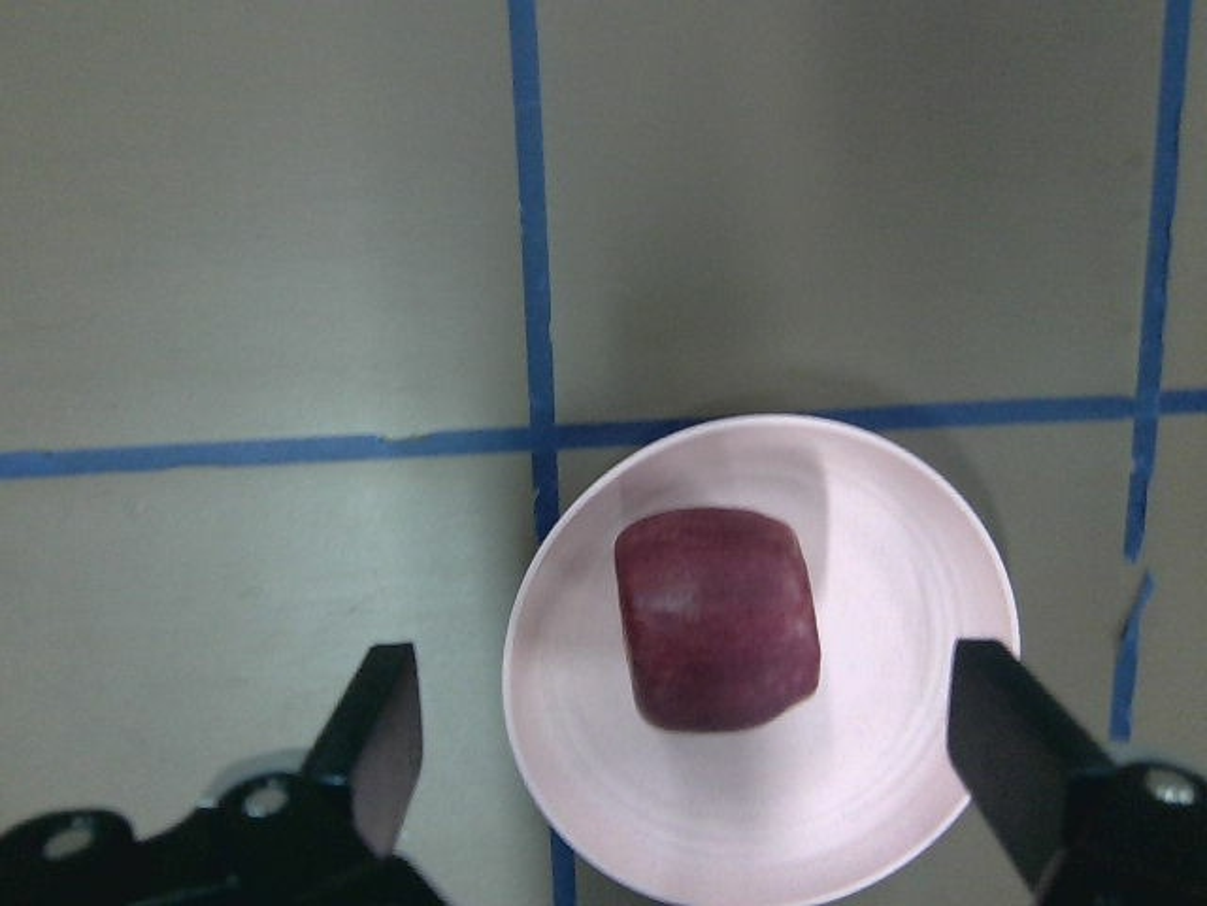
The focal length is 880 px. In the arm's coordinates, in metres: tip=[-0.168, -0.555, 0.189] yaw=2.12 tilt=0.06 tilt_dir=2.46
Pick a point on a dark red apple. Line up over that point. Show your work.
Dark red apple: at (719, 618)
Spot straight below the gripper: (633, 473)
Offset right in the picture ≈ 0.024 m
Offset up in the picture ≈ -0.036 m
Picture right, in the arm's axes = (cos(yaw), sin(yaw)) = (cos(2.12), sin(2.12)) = (-0.522, 0.853)
Picture up, in the arm's axes = (-sin(yaw), cos(yaw)) = (-0.853, -0.522)
Move = offset right × picture right + offset up × picture up = 0.024 × (-0.522, 0.853) + (-0.036) × (-0.853, -0.522) = (0.018, 0.039) m
Target = tip + move = (-0.168, -0.555) + (0.018, 0.039) = (-0.150, -0.516) m
Length of the move = √(0.018² + 0.039²) = 0.043 m
Lined up before moving (within 0.02 m)? 0.043 ≥ 0.02, so no
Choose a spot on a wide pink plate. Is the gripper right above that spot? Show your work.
Wide pink plate: at (798, 810)
Spot straight below the gripper: (633, 473)
Offset right in the picture ≈ 0.068 m
Offset up in the picture ≈ -0.149 m
Picture right, in the arm's axes = (cos(yaw), sin(yaw)) = (cos(2.12), sin(2.12)) = (-0.522, 0.853)
Picture up, in the arm's axes = (-sin(yaw), cos(yaw)) = (-0.853, -0.522)
Move = offset right × picture right + offset up × picture up = 0.068 × (-0.522, 0.853) + (-0.149) × (-0.853, -0.522) = (0.092, 0.136) m
Target = tip + move = (-0.168, -0.555) + (0.092, 0.136) = (-0.076, -0.419) m
Length of the move = √(0.092² + 0.136²) = 0.164 m
Lined up (within 0.02 m)? 0.164 ≥ 0.02, so no
